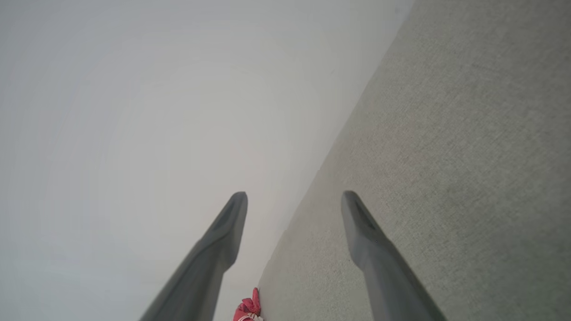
Question: What's the camera's distance to pixel [470, 239] in m? Roughly is fine. Digits only.
Answer: 0.15

Question: Straight-line distance, the garment at [247, 313] to pixel [473, 163] in m? Roughly is fine. Digits only.
Answer: 0.55

Question: What's the depth of the garment at [247, 313] in this frame in m? Roughly is fine. Digits only.
Answer: 0.53

Question: Depth reading at pixel [452, 295] in m? Roughly is fine. Digits only.
Answer: 0.15

Question: How far does pixel [287, 8] lie from the point of view of this shot in m? Roughly is fine. Digits only.
Answer: 0.44

Question: Is the gap between the camera and pixel [327, 203] smaller than 0.8 metres? Answer yes or no.
Answer: Yes

Question: Which is at less depth: pixel [473, 163] or pixel [388, 253]?
Answer: pixel [388, 253]

Question: please estimate depth for pixel [356, 277]
Answer in m. Roughly is fine. Digits only.
Answer: 0.25

